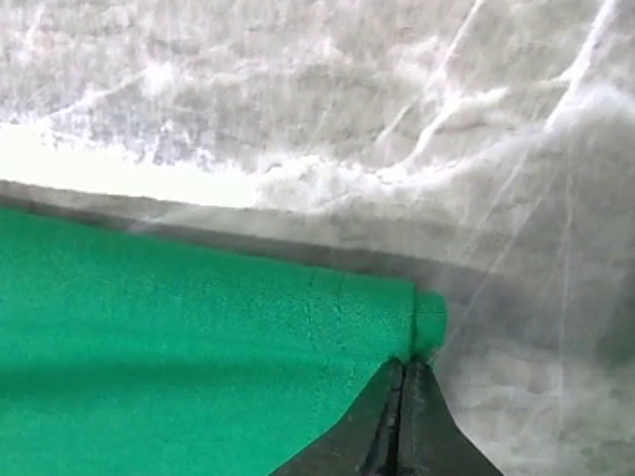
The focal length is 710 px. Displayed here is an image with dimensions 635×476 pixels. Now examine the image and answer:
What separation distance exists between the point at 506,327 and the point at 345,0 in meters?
0.079

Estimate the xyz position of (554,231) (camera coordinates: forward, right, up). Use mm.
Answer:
(150, 52, 2)

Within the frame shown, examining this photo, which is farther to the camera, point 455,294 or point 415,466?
point 455,294

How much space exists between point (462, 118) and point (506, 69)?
0.043 ft

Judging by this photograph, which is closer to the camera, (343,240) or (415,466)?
(415,466)

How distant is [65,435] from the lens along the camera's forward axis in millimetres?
193

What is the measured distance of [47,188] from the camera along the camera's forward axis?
0.171 meters

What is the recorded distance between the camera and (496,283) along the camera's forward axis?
15.8 cm

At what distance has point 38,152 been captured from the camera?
0.550 ft

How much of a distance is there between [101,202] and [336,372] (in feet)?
0.214

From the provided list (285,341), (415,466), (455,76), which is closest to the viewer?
(415,466)

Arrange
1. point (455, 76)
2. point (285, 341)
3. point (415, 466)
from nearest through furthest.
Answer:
point (415, 466) < point (455, 76) < point (285, 341)

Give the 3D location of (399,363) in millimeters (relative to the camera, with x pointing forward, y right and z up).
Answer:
(143, 17, -26)

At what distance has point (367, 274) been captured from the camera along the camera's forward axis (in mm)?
162

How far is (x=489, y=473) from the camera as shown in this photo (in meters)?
0.085

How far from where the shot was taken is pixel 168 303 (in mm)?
166

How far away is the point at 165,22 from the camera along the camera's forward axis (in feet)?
0.494

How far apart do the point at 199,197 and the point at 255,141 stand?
1.9 cm

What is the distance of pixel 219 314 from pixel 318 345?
23mm

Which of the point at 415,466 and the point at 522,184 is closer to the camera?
the point at 415,466

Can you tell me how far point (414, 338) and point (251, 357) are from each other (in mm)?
39

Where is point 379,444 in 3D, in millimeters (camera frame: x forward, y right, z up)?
(99, 9, -29)

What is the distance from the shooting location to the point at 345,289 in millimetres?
160
